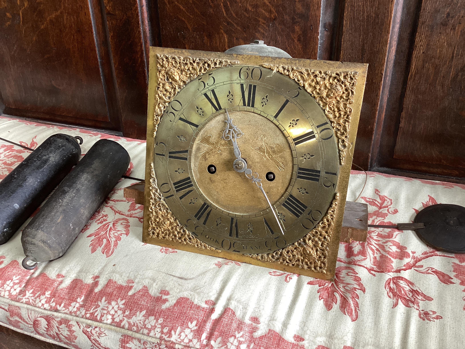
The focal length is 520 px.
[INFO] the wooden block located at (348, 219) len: 35.4 cm
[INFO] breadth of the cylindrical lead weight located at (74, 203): 6.8 cm
